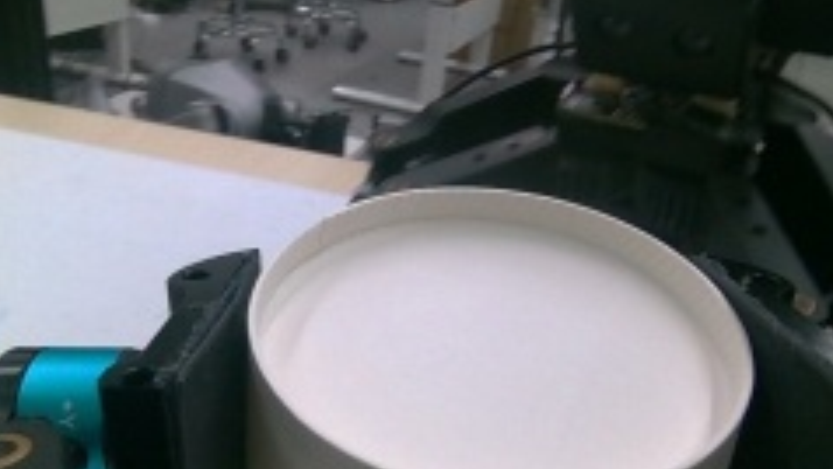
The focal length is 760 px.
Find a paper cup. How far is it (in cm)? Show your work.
Position in the image: (502, 379)
Opposite edges: (248, 451), (727, 463)
Size in the image = √((727 − 248)² + (463 − 451)²) = 479 px
True size ≈ 5.1 cm
Depth = focal length × true size / size in the image = 760 × 5.1 / 479 = 8.1 cm
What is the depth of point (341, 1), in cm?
449.4
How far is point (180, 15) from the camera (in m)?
3.701
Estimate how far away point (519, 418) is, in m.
0.080
